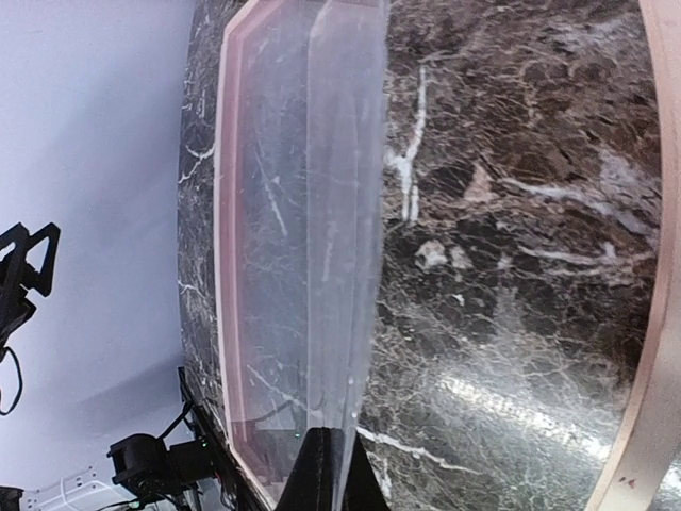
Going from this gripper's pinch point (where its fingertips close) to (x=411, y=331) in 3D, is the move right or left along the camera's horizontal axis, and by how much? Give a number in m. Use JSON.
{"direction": "right", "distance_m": 0.036}

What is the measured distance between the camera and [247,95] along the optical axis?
286 mm

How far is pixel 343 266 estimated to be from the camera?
0.626 feet

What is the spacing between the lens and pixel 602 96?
0.084 m

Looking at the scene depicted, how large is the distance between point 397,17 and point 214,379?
1.430ft

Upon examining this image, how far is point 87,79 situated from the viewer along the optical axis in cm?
44.9

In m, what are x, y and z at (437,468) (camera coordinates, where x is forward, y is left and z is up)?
(0.148, -0.051, -0.101)

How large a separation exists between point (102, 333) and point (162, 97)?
1.373ft

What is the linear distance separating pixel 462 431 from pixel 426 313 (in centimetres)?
5.5

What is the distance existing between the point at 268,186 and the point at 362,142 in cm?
11.0

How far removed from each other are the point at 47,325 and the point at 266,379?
47.0cm

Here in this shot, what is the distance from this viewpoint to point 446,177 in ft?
0.457

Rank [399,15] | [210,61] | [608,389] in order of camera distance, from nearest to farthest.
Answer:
[608,389] → [399,15] → [210,61]

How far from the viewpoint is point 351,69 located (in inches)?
6.83

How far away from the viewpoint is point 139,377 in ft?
1.948

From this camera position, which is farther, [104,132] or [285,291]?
[104,132]

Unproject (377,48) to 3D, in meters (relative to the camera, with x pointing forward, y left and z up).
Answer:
(0.160, -0.023, 0.103)

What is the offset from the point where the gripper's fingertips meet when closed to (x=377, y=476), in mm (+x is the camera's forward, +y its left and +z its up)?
(90, -26, -76)

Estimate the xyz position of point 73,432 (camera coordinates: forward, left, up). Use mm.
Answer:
(519, 491, -337)

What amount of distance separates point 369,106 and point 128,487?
0.511 m

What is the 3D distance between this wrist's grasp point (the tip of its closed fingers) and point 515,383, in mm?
72

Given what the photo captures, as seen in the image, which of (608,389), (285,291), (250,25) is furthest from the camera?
(250,25)

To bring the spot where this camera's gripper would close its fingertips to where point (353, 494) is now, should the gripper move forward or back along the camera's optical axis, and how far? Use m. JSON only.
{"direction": "back", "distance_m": 0.033}

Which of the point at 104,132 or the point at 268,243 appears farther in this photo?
the point at 104,132

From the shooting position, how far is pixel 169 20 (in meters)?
0.502

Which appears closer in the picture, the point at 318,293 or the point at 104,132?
the point at 318,293

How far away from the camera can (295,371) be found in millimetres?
240
